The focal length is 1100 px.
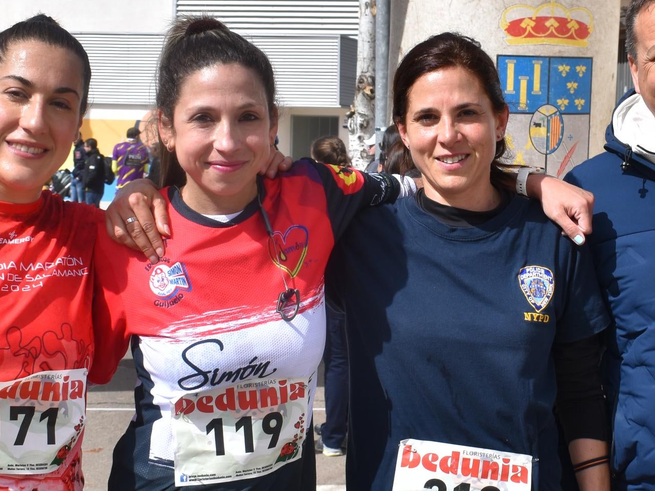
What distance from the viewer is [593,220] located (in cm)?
244

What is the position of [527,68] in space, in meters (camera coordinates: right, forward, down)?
(0.93, 5.03, -0.83)

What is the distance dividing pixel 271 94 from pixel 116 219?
0.44 metres

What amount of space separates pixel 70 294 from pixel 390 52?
366 cm

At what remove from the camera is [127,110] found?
109 ft

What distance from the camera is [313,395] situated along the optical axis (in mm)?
2370

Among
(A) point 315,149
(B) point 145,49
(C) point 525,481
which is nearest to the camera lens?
(C) point 525,481

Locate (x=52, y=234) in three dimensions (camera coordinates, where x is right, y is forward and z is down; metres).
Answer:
(-0.56, 2.38, -0.02)

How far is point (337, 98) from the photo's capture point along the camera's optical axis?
30908 millimetres

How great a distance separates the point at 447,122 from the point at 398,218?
252 mm

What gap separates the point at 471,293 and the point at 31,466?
3.10ft

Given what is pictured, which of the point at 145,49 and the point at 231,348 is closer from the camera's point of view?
the point at 231,348

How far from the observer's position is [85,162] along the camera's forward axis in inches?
504

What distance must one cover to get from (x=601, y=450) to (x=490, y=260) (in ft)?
1.63

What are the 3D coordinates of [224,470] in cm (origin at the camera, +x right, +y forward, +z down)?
(-20, 227, 45)

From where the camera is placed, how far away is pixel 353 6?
105 ft

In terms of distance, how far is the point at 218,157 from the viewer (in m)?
2.33

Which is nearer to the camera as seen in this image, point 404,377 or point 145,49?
point 404,377

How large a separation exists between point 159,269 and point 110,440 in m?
4.89

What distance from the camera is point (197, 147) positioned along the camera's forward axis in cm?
234

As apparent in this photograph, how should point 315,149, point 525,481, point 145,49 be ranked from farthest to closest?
point 145,49
point 315,149
point 525,481

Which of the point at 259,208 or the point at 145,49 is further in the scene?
the point at 145,49

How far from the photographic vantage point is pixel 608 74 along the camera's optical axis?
518 centimetres
